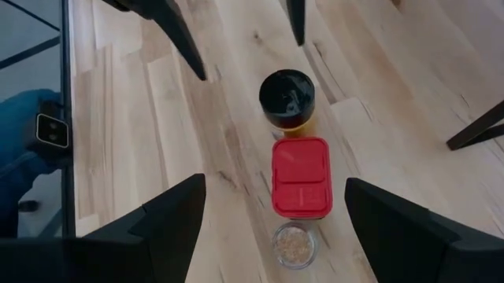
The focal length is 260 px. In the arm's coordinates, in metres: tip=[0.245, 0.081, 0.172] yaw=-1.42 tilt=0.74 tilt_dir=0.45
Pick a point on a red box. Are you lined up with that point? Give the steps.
Red box: at (300, 176)
Where the gripper would land if lowered straight down: (300, 208)
Offset right in the picture ≈ 0.002 m
Offset up in the picture ≈ 0.026 m
Picture right, in the arm's axes = (cos(yaw), sin(yaw)) = (cos(-1.42), sin(-1.42)) = (0.150, -0.989)
Picture up, in the arm's axes = (-sin(yaw), cos(yaw)) = (0.989, 0.150)
Move = offset right × picture right + offset up × picture up = 0.002 × (0.150, -0.989) + 0.026 × (0.989, 0.150) = (0.026, 0.002) m
Target = tip + move = (0.245, 0.081) + (0.026, 0.002) = (0.271, 0.083) m
Distance to move = √(0.026² + 0.002²) = 0.026 m
Lined up (within 0.02 m)? 0.026 ≥ 0.02, so no
